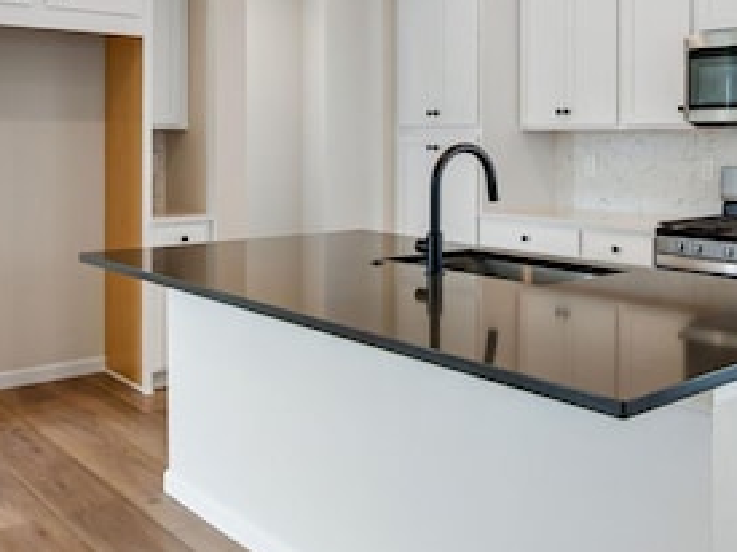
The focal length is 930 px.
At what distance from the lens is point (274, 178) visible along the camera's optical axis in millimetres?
6484

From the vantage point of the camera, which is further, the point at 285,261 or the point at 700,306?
the point at 285,261

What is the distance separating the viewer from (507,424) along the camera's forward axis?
6.62ft

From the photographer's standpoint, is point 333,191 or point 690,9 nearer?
point 690,9

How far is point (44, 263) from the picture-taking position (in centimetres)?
534

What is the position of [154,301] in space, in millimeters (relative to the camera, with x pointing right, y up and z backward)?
(-1027, -105, -4930)

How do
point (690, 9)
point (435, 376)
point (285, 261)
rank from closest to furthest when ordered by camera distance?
point (435, 376) < point (285, 261) < point (690, 9)

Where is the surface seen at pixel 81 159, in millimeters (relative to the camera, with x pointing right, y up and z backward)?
(-1508, 651, -5351)

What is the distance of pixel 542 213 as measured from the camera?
5028 mm

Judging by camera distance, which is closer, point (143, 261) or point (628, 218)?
point (143, 261)

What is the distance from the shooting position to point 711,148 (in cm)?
434

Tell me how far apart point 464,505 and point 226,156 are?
10.5ft

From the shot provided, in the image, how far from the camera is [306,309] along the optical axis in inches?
81.6

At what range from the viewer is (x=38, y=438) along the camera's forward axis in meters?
4.35

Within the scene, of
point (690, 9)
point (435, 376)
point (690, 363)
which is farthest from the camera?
point (690, 9)

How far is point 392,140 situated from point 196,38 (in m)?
1.25

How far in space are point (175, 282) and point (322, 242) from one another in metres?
0.87

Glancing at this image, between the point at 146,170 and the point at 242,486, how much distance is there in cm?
223

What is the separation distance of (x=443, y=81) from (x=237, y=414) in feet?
8.77

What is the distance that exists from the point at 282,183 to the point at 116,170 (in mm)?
1472

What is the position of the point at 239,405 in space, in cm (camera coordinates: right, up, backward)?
(-38, -39, -308)

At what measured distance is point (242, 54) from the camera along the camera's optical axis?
4991mm

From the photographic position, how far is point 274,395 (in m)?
2.88
